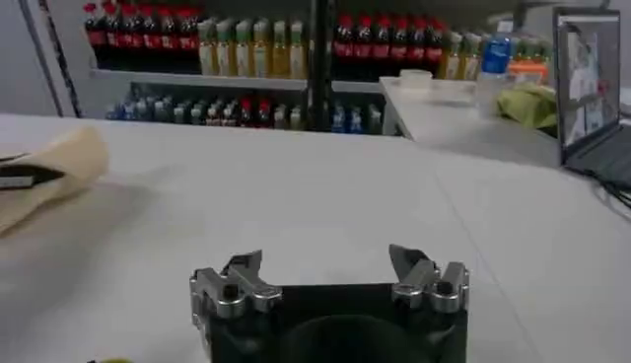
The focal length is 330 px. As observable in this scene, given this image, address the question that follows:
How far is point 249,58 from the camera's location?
129.0 centimetres

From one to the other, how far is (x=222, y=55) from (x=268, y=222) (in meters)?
1.107

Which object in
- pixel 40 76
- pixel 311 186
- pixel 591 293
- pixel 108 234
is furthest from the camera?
pixel 40 76

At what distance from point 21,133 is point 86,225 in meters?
0.362

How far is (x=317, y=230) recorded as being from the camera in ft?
1.235

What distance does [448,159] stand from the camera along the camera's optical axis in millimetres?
567

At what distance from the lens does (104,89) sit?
65.61 inches

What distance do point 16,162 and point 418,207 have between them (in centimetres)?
44.6

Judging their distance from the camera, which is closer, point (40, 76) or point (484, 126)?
point (484, 126)

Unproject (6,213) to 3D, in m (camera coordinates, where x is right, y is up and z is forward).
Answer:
(-0.314, -0.026, 0.325)

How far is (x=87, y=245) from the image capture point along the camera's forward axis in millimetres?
334

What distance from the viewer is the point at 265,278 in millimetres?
308

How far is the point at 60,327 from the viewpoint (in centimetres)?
25.3

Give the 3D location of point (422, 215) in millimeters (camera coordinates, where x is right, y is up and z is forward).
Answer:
(130, -35, 412)

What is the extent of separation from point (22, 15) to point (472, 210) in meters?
2.431

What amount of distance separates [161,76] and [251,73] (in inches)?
13.98

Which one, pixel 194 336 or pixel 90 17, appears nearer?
pixel 194 336

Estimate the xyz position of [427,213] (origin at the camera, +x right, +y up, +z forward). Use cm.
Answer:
(13.8, -3.3, 41.7)

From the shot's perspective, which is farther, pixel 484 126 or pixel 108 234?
pixel 484 126

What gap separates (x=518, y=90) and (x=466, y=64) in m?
0.556

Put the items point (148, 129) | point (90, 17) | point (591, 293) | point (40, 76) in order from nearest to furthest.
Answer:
point (591, 293), point (148, 129), point (90, 17), point (40, 76)

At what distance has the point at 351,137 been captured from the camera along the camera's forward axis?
62.8 cm

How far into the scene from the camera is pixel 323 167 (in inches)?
20.24
